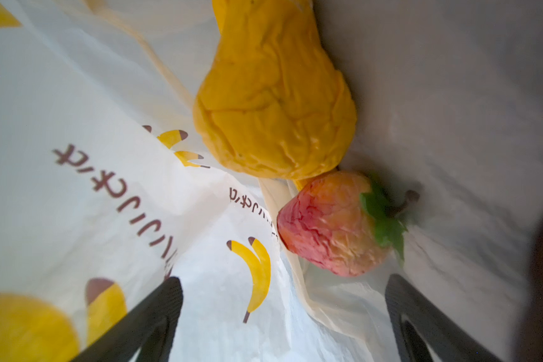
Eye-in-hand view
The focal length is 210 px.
fingers to the wrinkled yellow fruit at 272,98 how far
Measure in m. Digits only.
0.075
